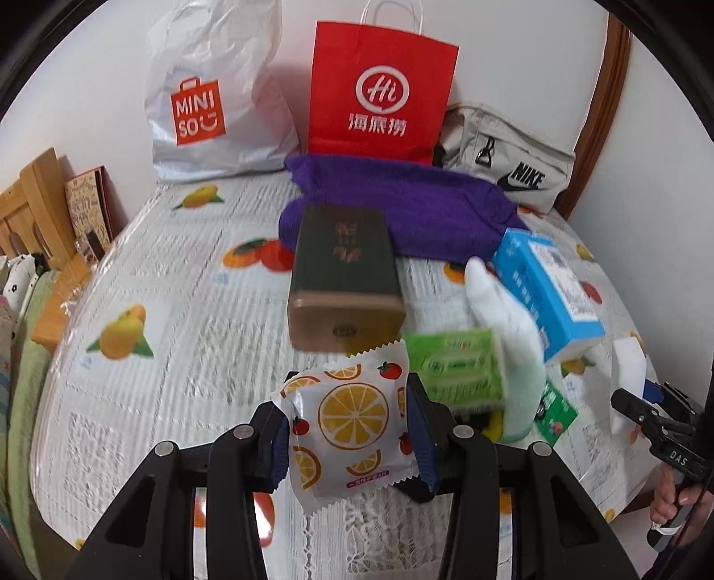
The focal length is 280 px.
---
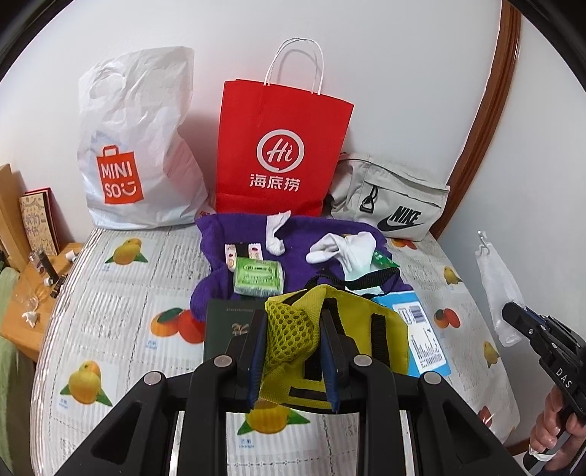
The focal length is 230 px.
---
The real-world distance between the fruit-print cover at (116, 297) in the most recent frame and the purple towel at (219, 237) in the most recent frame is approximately 20 cm.
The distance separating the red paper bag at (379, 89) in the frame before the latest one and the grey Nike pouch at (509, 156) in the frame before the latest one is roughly 27 cm.
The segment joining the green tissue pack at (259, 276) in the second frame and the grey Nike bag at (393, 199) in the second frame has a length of 35 cm.
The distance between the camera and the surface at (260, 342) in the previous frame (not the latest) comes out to 22 cm.
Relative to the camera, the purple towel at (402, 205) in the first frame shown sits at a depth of 37 cm.
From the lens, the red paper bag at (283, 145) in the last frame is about 39 cm away.
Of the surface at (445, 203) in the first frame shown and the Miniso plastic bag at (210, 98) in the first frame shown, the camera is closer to the Miniso plastic bag at (210, 98) in the first frame shown.
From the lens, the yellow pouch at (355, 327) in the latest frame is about 13 cm away.
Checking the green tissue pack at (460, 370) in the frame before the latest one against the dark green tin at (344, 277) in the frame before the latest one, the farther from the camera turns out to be the dark green tin.
